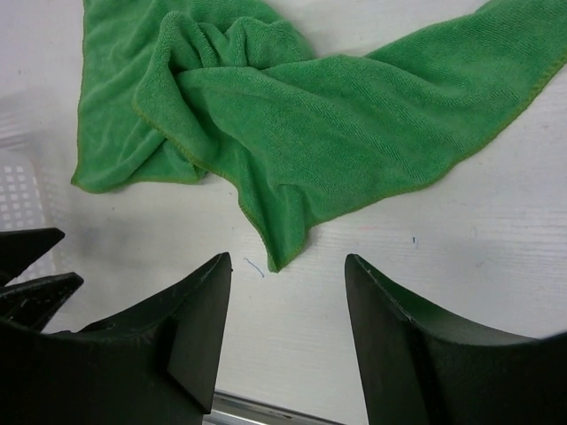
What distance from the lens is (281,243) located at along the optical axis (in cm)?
27.9

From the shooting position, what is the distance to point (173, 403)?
2.96 inches

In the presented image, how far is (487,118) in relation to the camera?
8.09 inches

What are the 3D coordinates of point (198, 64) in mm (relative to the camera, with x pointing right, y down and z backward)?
(-63, -105, -237)

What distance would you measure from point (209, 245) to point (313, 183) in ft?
0.442

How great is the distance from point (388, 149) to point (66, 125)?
0.357m

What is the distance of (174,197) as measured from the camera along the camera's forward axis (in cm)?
33.2

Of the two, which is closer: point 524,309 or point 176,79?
point 524,309

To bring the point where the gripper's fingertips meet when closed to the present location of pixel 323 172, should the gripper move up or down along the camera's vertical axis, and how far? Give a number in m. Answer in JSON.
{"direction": "up", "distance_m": 0.049}

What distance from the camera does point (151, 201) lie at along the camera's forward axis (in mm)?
346

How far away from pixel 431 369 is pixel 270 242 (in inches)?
8.83

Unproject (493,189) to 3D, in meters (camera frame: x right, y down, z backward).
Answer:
(0.126, -0.018, -0.215)

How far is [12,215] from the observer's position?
0.454m

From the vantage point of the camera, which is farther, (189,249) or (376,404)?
(189,249)

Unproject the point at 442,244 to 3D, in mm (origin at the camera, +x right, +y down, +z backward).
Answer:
(102, 18, -234)

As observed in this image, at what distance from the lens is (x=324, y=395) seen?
11.73 inches

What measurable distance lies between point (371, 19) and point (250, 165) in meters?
0.133

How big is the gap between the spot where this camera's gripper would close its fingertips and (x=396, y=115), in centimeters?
12.0

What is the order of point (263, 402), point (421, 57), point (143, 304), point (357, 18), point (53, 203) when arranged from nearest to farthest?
point (143, 304) → point (421, 57) → point (357, 18) → point (263, 402) → point (53, 203)

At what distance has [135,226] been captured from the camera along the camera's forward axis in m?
0.361

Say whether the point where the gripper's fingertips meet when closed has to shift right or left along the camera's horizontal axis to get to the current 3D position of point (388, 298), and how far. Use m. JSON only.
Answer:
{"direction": "right", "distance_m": 0.027}

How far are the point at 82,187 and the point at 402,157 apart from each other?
327mm

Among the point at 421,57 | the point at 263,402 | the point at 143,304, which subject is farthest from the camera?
the point at 263,402

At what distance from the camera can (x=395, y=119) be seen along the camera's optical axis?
0.213 meters

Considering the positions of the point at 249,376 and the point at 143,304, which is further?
the point at 249,376

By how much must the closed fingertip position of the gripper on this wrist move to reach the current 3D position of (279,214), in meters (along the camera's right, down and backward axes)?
(-0.007, -0.021, -0.127)

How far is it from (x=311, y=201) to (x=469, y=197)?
10.5 cm
